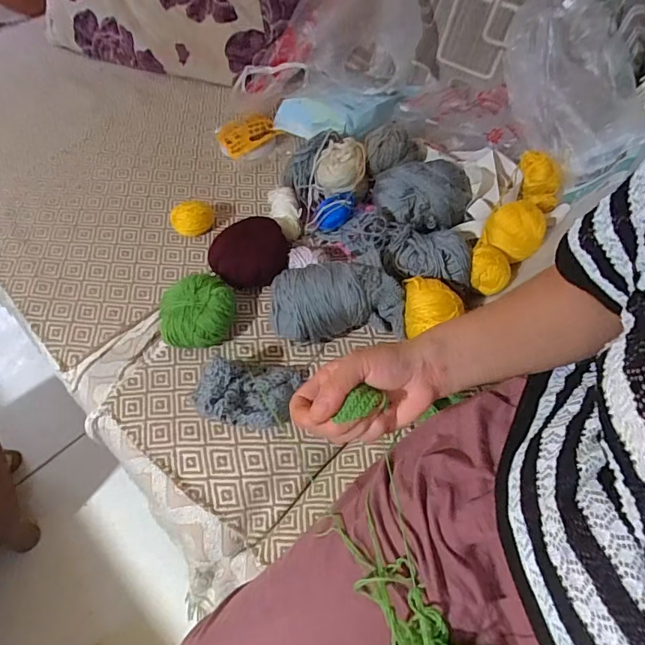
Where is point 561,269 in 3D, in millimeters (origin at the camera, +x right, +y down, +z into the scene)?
(184, -41, 358)

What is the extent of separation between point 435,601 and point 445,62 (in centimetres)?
79.6

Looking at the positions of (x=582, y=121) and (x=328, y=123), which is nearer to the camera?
(x=582, y=121)

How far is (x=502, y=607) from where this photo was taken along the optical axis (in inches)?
13.33

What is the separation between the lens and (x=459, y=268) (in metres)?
0.578

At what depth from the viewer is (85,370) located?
1.876 feet

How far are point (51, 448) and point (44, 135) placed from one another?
1.933 feet

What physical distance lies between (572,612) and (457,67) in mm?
787

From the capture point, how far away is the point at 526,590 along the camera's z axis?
33.0cm

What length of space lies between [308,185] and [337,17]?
31.6 centimetres

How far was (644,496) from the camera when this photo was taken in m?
0.239

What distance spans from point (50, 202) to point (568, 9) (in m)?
0.809

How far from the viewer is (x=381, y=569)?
0.367 meters

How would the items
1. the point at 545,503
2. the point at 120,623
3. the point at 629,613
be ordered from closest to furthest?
1. the point at 629,613
2. the point at 545,503
3. the point at 120,623

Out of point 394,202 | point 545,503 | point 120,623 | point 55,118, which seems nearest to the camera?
point 545,503

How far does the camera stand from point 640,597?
26.4 centimetres

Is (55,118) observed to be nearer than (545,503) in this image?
No

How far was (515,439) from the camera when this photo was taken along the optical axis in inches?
15.34

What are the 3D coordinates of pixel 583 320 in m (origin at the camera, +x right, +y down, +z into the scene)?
(0.208, -0.001, 0.371)

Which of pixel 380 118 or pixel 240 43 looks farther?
pixel 240 43

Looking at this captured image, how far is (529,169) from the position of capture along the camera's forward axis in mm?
656

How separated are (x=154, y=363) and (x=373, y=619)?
368 millimetres

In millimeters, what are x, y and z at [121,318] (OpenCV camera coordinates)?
(-263, -5, 609)
